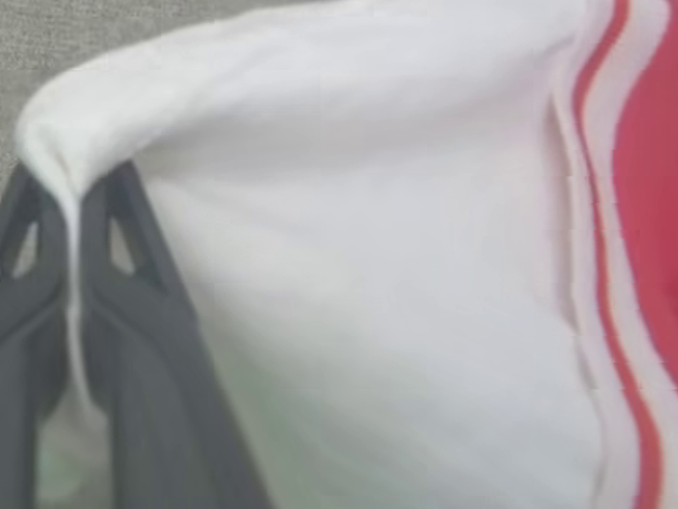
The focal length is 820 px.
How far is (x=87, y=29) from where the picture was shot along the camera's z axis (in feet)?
0.589

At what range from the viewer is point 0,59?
16.9 centimetres

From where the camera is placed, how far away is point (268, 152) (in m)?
0.122

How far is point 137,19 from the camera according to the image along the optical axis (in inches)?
7.28
